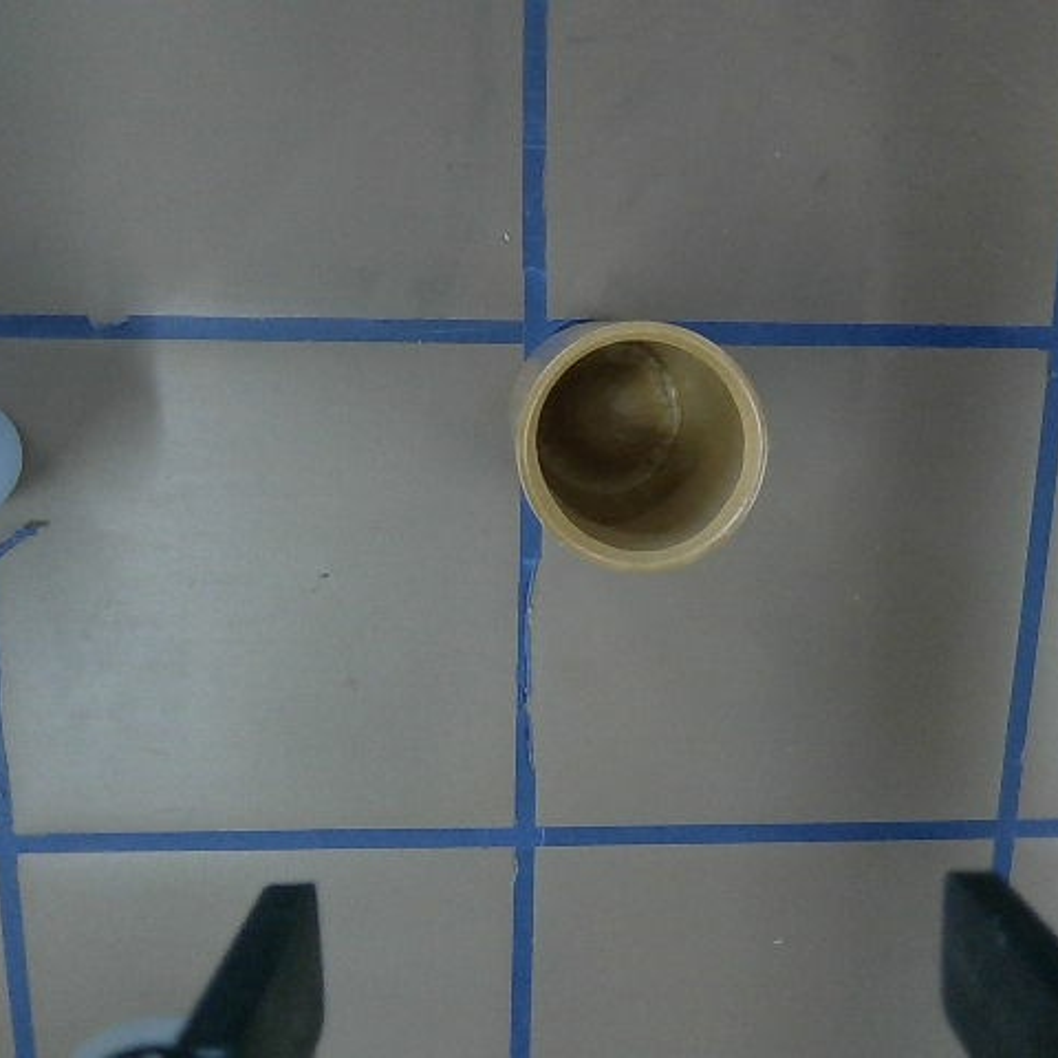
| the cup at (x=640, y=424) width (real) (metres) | 0.081 |
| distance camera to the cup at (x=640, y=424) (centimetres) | 44.5 |
